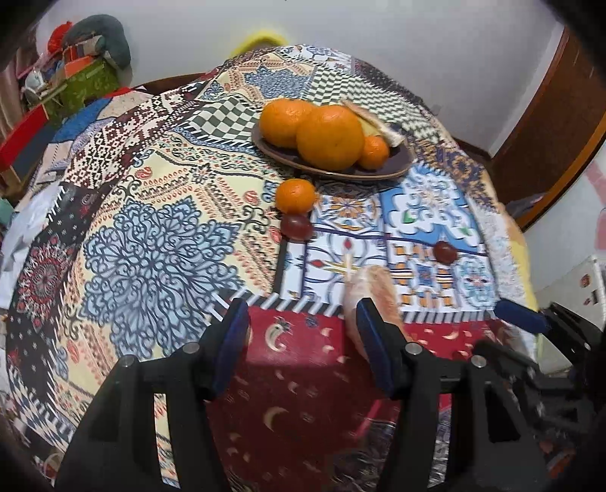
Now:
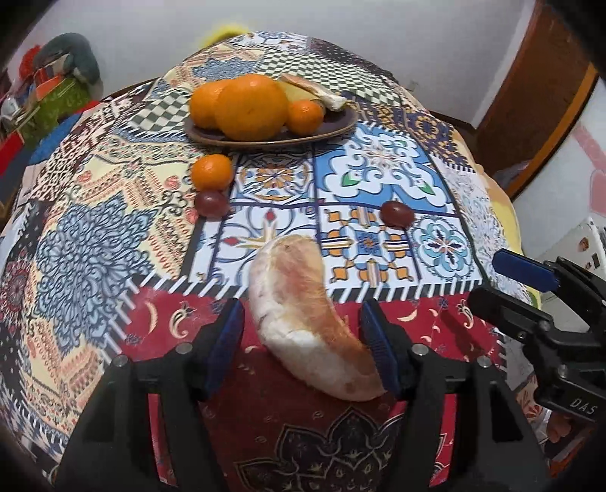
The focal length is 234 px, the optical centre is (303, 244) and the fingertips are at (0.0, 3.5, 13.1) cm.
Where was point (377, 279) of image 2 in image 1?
[431, 305]
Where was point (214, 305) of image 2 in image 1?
[309, 320]
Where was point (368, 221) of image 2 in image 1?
[424, 257]
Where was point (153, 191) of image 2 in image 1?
[231, 203]
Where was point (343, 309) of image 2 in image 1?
[410, 328]
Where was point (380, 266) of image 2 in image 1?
[432, 294]
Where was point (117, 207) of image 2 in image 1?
[189, 213]
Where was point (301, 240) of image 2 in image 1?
[380, 270]
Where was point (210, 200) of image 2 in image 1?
[296, 224]
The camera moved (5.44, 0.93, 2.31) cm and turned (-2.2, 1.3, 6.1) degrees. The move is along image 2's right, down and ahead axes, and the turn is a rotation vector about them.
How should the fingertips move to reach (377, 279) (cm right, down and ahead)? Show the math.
Same point in image 1: (431, 305)
Lens distortion: too large to triangulate
Depth by eye ≈ 13.9 cm
Right of the camera ≈ 4.6 cm
Down from the camera ≈ 2.2 cm
From the fingertips = (right, down, depth) − fingertips = (4.6, 2.2, 13.9) − (0.0, 3.5, 13.1) = (4.6, -1.3, 0.8) cm
Between the fingers? maybe
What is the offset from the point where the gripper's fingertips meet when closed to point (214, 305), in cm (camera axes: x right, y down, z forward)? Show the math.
Same point in image 1: (309, 320)
Lens distortion: too large to triangulate
Depth by eye ≈ 11.9 cm
Right of the camera ≈ -4.9 cm
Down from the camera ≈ 3.4 cm
From the fingertips = (right, down, depth) − fingertips = (-4.9, 3.4, 11.9) − (0.0, 3.5, 13.1) = (-4.9, -0.1, -1.2) cm
Between the fingers? maybe
